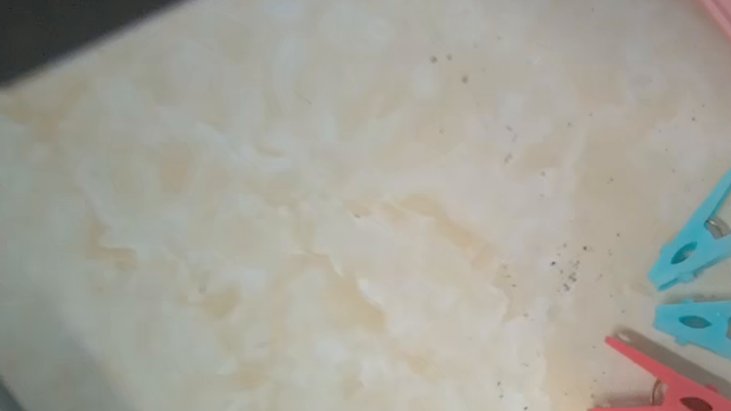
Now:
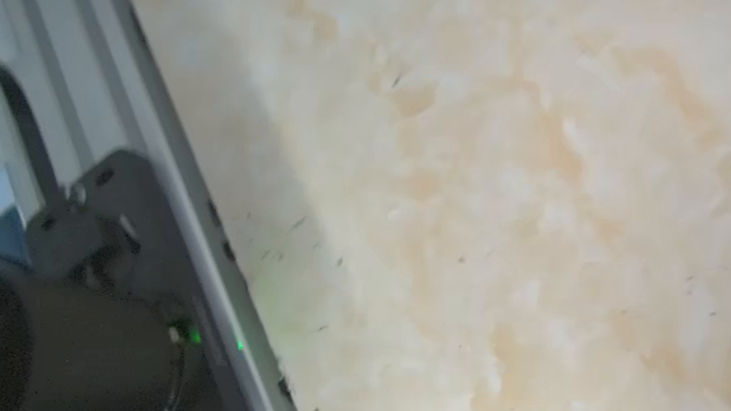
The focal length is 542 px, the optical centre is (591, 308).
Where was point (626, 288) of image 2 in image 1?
[449, 410]
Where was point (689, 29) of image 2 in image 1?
[441, 167]
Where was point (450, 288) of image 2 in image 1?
out of view
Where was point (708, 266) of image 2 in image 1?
[511, 368]
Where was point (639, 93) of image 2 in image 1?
[415, 236]
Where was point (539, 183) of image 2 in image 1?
[351, 342]
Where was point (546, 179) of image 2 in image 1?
[356, 336]
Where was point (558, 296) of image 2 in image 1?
out of view
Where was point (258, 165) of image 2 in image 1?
[94, 407]
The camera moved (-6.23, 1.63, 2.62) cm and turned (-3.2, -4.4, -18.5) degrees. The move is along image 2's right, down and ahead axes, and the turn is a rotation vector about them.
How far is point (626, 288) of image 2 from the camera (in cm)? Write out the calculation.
Same point in image 1: (449, 410)
Lens distortion: small
Corrected for the turn = (449, 410) rotated by (3.2, 4.4, 18.5) degrees = (473, 336)
Disparity in x = 473 - 626 = -153 px
Pixels from centre = 473 - 591 = -118 px
Depth = (focal length * move right - pixels from centre * move ahead) / disparity = (542 * (-6.23) - (-118) * 2.62) / (-153) = (-3376.66 - (-309.16)) / (-153) = -3067.5 / (-153) = 20.0 cm
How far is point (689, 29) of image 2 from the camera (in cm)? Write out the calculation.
Same point in image 1: (441, 167)
Lens distortion: small, but non-square pixels can throw off triangulation
Depth by eye: about 21.2 cm
